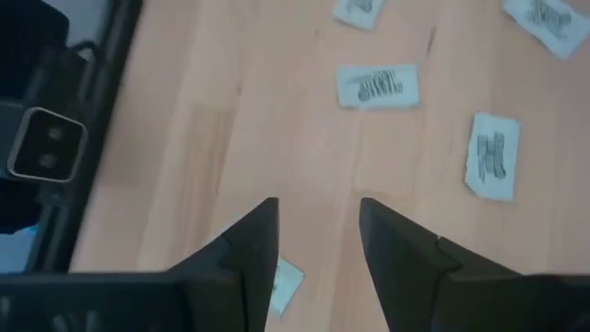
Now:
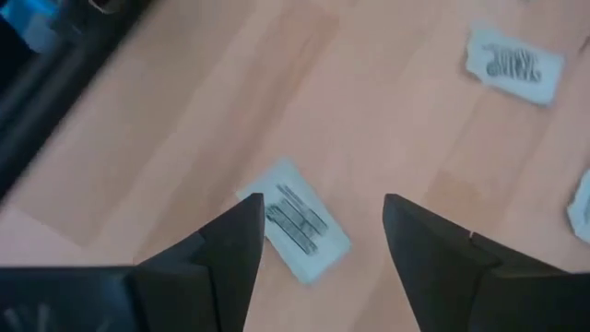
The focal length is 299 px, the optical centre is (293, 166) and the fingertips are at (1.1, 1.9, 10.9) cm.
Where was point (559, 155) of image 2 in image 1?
[441, 140]
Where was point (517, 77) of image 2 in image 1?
[384, 94]
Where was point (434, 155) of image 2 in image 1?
[342, 178]
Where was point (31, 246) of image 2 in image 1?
out of view
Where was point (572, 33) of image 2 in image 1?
[416, 42]
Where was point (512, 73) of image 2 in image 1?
[379, 92]
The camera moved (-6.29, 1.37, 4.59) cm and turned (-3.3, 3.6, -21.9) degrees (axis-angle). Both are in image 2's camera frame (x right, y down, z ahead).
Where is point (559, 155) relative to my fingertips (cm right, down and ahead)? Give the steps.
In image 1: (441, 140)
Lens distortion: small
Corrected for the turn = (441, 140) rotated by (3.3, -3.6, 21.9) degrees = (421, 176)
Parallax in x = 421 - 559 = -138 px
Pixels from centre = 421 - 293 = 128 px
Depth = (focal length · move right - pixels from centre · move ahead) / parallax = (299 · (-6.29) - 128 · 4.59) / (-138) = (-1880.71 - 587.52) / (-138) = -2468.23 / (-138) = 17.9 cm
Right of the camera ≈ 16.1 cm
Down from the camera ≈ -0.7 cm
Offset = (right, down, depth) - fingertips = (16.1, -0.7, 17.9) - (1.1, 1.9, 10.9) = (15.0, -2.6, 7.0) cm
Between the fingers? no
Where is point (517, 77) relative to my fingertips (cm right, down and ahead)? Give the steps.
In image 1: (384, 94)
Lens distortion: small
Corrected for the turn = (384, 94) rotated by (3.3, -3.6, 21.9) degrees = (388, 113)
Parallax in x = 388 - 517 = -129 px
Pixels from centre = 388 - 293 = 95 px
Depth = (focal length · move right - pixels from centre · move ahead) / parallax = (299 · (-6.29) - 95 · 4.59) / (-129) = (-1880.71 - 436.05) / (-129) = -2316.76 / (-129) = 18.0 cm
Right of the camera ≈ 13.7 cm
Down from the camera ≈ -5.4 cm
Offset = (right, down, depth) - fingertips = (13.7, -5.4, 18.0) - (1.1, 1.9, 10.9) = (12.6, -7.3, 7.1) cm
Between the fingers? no
